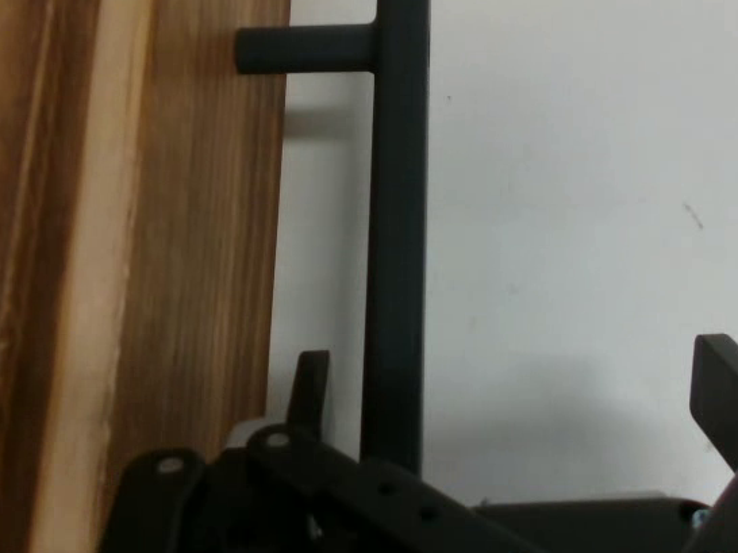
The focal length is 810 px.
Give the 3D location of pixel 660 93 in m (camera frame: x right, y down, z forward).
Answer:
(0.098, -0.061, 0.274)

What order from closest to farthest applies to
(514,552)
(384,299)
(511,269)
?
(514,552)
(384,299)
(511,269)

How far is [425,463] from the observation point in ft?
0.845

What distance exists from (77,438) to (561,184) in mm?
176

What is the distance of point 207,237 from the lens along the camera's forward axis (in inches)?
8.47

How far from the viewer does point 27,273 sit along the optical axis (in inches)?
6.23

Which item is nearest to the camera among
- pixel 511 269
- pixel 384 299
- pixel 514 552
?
pixel 514 552

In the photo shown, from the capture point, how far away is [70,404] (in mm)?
159

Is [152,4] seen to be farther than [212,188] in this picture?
No

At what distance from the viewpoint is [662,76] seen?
0.903ft

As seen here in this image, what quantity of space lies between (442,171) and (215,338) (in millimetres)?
104

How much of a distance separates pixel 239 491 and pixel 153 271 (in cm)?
6.5

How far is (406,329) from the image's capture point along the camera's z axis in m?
0.208

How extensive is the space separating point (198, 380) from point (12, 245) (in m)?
0.064

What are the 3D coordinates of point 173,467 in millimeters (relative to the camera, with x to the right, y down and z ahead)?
(-30, 29, 128)

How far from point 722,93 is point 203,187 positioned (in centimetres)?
17.4

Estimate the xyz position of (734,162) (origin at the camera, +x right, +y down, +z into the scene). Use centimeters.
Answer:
(11.8, -3.7, 26.4)

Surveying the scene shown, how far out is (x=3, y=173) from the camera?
0.160 metres

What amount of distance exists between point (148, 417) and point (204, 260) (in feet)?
0.161

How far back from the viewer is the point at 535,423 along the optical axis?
25.4 cm

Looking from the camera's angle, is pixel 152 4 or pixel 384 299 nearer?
pixel 152 4

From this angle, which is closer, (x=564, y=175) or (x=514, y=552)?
(x=514, y=552)

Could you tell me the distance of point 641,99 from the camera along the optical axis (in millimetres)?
275
